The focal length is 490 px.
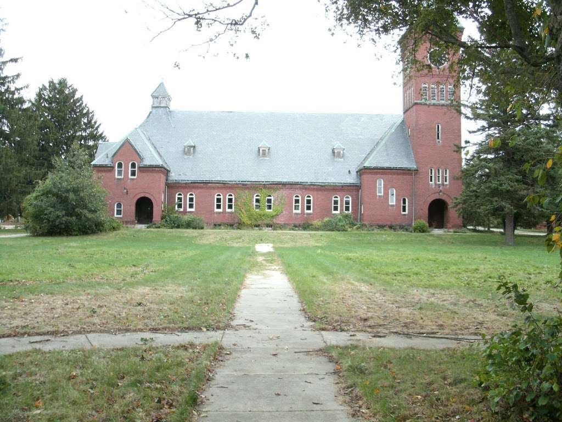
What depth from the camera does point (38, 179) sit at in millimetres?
49062

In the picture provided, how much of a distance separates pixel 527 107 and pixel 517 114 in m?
3.53

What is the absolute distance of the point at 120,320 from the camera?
809 cm

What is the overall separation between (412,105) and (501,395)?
42390mm

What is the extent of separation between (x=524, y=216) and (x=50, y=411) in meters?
34.8

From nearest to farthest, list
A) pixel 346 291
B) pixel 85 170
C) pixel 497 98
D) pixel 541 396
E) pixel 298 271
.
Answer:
pixel 541 396, pixel 497 98, pixel 346 291, pixel 298 271, pixel 85 170

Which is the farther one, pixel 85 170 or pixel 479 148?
pixel 85 170

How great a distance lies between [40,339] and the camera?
689cm

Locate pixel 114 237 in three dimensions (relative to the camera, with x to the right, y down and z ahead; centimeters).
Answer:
(-1102, 176, 3219)

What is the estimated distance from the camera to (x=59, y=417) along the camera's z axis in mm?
4266

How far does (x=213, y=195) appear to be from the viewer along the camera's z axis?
44.1m

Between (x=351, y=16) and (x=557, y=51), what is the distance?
17.8 ft

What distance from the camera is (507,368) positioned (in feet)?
13.5

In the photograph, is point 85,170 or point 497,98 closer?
point 497,98

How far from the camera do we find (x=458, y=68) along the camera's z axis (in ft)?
34.0

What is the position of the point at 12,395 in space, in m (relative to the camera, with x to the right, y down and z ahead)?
(-2.58, 1.77, 4.67)

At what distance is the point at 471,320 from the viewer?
335 inches

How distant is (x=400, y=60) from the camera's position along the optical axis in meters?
10.0

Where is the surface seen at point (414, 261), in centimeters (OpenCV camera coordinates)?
(526, 198, 1922)

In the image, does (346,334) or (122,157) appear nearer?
(346,334)

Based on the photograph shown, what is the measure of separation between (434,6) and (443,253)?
17.4m

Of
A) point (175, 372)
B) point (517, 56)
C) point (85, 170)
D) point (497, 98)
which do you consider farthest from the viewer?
point (85, 170)

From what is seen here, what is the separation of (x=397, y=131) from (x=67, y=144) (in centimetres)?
3984
